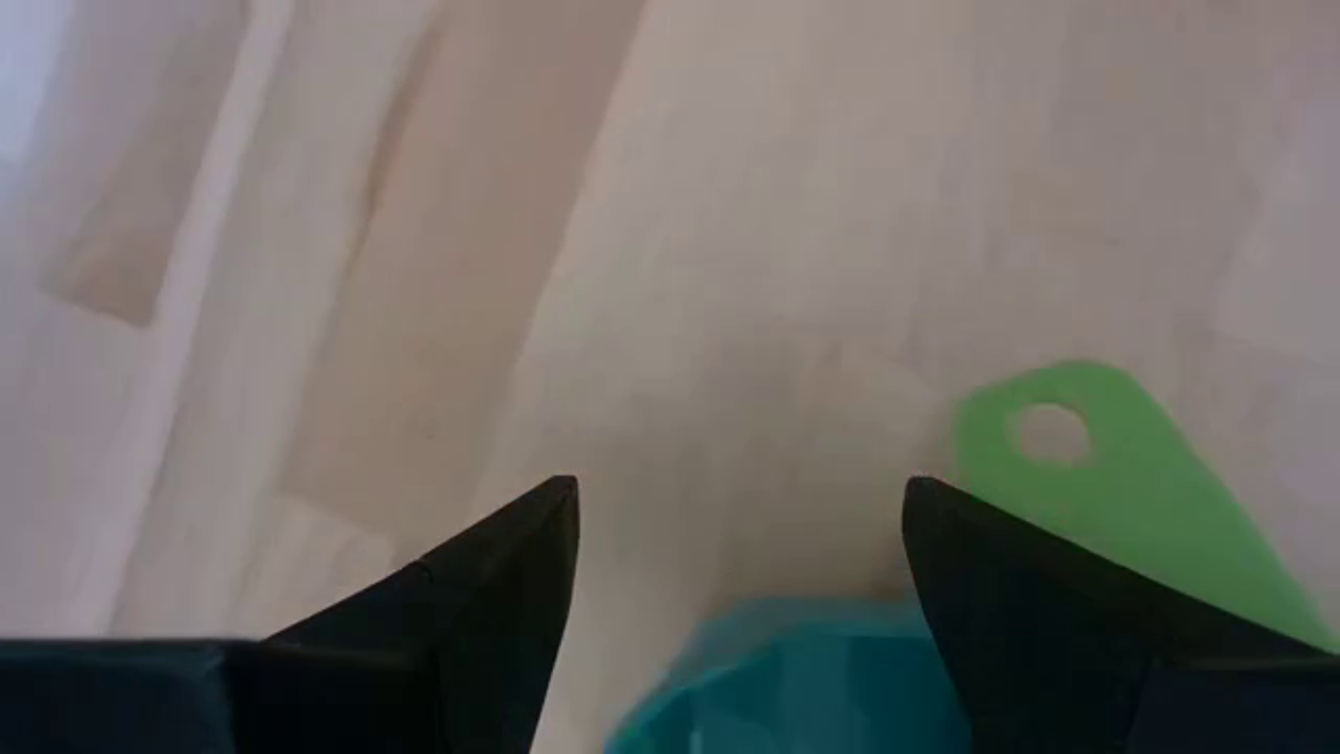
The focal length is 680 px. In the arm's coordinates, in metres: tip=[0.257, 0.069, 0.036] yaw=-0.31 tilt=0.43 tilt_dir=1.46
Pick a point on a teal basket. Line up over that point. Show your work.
Teal basket: at (807, 677)
Going straight down, the gripper lands at: (739, 480)
Gap right in the picture ≈ 0.015 m
Gap up in the picture ≈ -0.044 m
Picture right, in the arm's axes = (cos(yaw), sin(yaw)) = (cos(-0.31), sin(-0.31)) = (0.952, -0.305)
Picture up, in the arm's axes = (-sin(yaw), cos(yaw)) = (0.305, 0.952)
Move = gap right * picture right + gap up * picture up = 0.015 * (0.952, -0.305) + (-0.044) * (0.305, 0.952) = (0.001, -0.046) m
New position = tip + move = (0.257, 0.069) + (0.001, -0.046) = (0.258, 0.023) m
Length of the move = sqrt(0.001^2 + (-0.046)^2) = 0.046 m
Lined up to begin with (within 0.02 m)? 0.046 >= 0.02, so no
